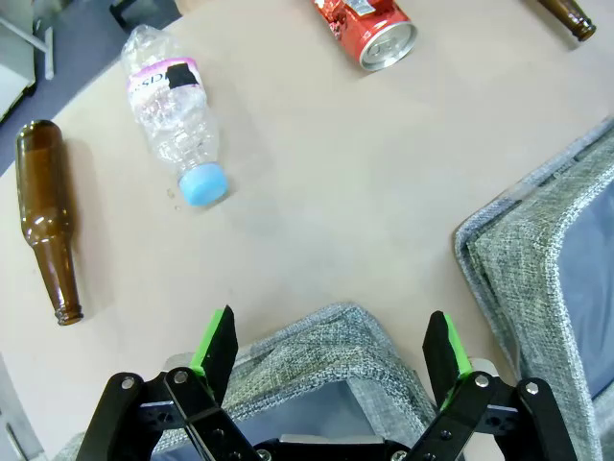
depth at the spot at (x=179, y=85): 8.9 in
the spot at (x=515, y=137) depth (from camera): 9.0 in
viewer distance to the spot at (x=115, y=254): 10.7 in
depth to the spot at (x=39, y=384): 11.0 in
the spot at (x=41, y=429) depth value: 10.9 in
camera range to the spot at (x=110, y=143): 11.1 in
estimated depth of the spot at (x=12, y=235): 11.7 in
